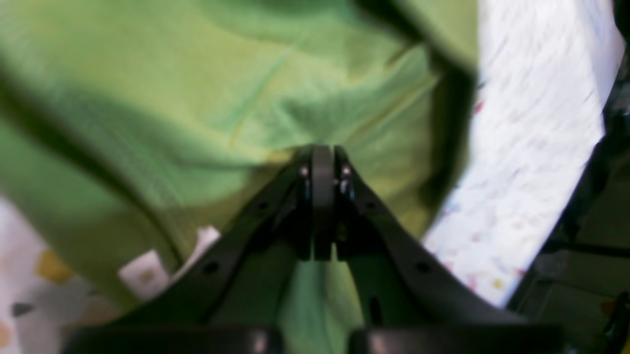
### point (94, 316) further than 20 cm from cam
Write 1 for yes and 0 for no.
0

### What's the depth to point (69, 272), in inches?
3.6 in

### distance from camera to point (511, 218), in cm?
28.1 cm

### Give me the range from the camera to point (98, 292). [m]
0.094 m

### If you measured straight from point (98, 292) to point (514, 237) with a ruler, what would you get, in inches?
13.2 in

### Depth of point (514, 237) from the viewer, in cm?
27.6 cm

